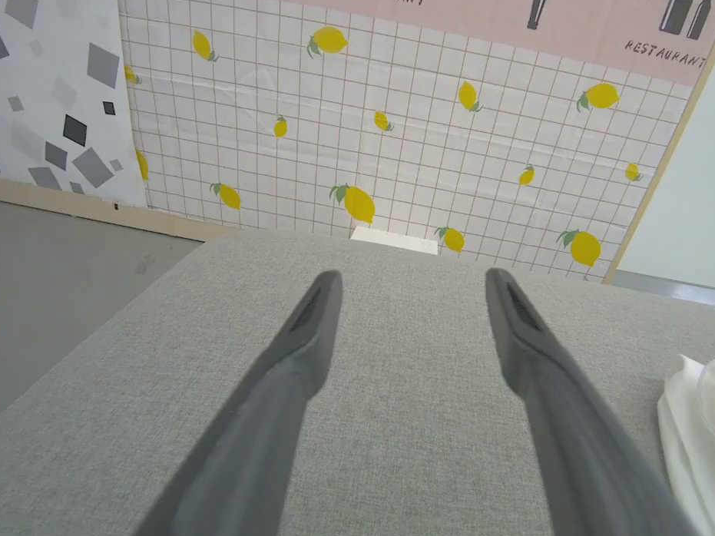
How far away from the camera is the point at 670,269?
1.077 metres

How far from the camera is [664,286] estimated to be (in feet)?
3.593

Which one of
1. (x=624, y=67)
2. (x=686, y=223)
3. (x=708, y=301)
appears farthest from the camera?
(x=708, y=301)

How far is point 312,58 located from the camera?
0.823 meters

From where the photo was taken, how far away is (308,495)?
20.6 centimetres

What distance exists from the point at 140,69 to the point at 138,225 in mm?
430

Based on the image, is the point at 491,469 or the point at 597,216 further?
the point at 597,216

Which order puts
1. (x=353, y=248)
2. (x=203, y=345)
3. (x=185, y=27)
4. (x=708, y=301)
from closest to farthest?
(x=203, y=345) → (x=353, y=248) → (x=185, y=27) → (x=708, y=301)

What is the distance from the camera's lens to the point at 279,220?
3.393 ft

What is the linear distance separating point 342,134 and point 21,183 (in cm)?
95.9

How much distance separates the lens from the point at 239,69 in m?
0.862

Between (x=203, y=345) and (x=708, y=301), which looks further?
(x=708, y=301)

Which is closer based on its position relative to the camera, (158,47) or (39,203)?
(158,47)

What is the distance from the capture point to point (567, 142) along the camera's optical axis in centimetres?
80.2

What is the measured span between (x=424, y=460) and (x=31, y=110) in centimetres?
128.7

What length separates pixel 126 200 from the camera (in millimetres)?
1098

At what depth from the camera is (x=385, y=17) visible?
75.5 centimetres

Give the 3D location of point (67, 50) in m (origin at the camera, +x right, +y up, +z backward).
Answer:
(-0.679, 0.510, -0.906)

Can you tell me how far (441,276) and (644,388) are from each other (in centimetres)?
21.0

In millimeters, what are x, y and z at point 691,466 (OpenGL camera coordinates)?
(218, -131, -221)

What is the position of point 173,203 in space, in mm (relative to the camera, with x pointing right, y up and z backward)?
(-500, 179, -1075)

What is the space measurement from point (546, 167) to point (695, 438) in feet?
2.396

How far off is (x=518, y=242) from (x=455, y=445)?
815 millimetres
